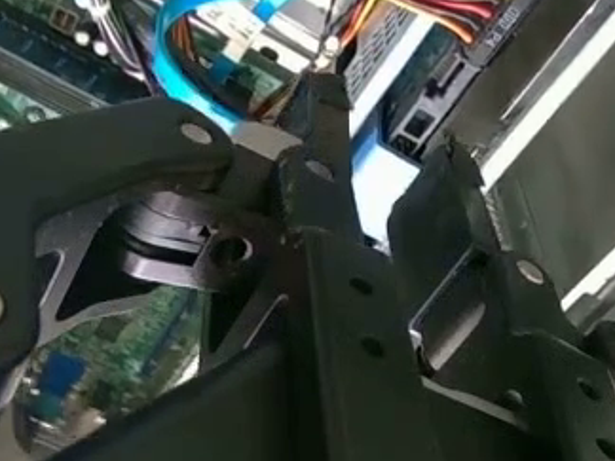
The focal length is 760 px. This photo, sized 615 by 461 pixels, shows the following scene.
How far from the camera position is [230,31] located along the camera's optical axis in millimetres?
289

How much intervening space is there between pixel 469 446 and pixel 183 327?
0.363 metres

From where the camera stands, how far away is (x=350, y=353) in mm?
79

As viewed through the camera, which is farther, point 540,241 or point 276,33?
point 276,33

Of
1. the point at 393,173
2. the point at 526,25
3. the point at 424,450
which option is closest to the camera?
the point at 424,450

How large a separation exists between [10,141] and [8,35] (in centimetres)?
26.1

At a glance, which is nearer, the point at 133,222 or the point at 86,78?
the point at 133,222

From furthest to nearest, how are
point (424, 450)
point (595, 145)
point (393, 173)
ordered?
point (595, 145) → point (393, 173) → point (424, 450)

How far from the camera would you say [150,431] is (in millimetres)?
69

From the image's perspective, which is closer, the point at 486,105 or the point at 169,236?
the point at 169,236

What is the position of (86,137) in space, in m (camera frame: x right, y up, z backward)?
(-0.028, 0.012, -0.096)

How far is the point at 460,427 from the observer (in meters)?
0.086

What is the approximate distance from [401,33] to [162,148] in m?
0.116

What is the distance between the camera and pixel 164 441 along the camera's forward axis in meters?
0.068

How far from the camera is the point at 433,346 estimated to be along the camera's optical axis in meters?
0.123

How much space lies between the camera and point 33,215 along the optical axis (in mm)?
81

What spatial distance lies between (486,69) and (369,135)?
3.8 centimetres

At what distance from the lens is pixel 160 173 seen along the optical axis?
0.099 metres

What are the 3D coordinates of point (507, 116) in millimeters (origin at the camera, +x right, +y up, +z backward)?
(54, 31, -199)

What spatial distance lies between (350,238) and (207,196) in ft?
0.067

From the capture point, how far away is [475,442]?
85 millimetres

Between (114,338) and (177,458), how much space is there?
393mm

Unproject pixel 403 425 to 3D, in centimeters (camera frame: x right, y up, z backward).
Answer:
(0.9, -1.9, -7.3)
